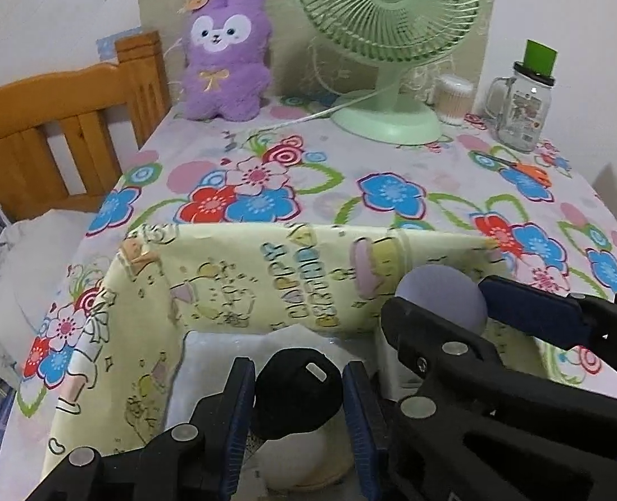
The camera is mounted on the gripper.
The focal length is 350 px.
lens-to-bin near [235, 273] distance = 0.179 meters.
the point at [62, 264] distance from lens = 0.354 meters.
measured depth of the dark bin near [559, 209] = Not found.
